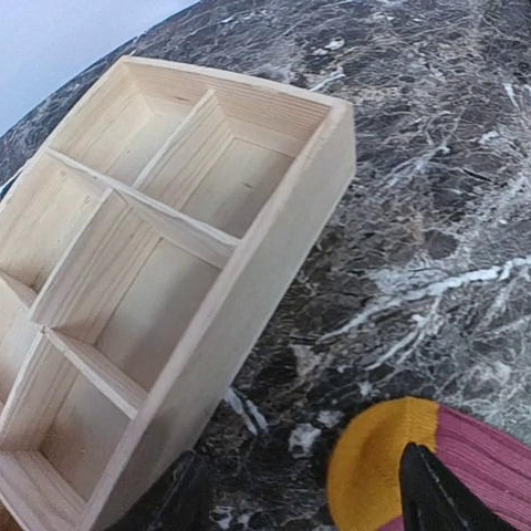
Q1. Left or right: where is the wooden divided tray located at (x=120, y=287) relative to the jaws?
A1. left

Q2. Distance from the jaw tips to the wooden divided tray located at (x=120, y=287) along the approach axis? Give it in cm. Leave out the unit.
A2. 10.4

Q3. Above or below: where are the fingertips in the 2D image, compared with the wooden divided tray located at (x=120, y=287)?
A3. below

